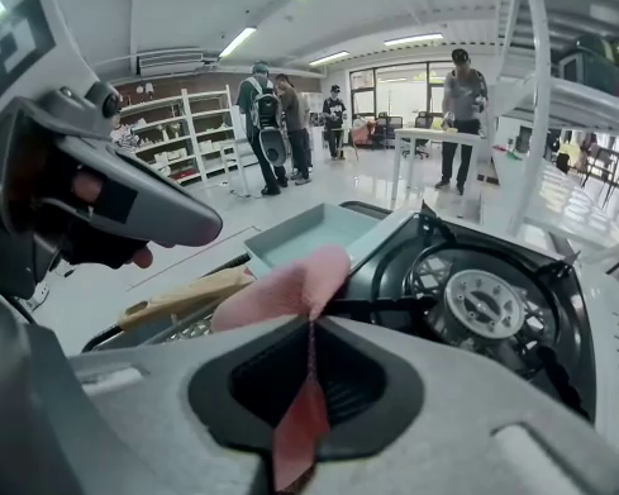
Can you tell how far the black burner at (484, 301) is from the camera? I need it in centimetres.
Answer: Looks like 12.2 centimetres.
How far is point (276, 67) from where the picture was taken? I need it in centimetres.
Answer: The depth is 376.1 centimetres.
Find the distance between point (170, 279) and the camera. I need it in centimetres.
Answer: Its depth is about 129.3 centimetres.
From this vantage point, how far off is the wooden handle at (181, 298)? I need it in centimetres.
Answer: It's roughly 19.0 centimetres from the lens.
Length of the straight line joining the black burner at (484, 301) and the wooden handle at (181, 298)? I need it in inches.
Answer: About 11.4 inches, straight-line.
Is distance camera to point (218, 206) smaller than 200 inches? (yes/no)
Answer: yes
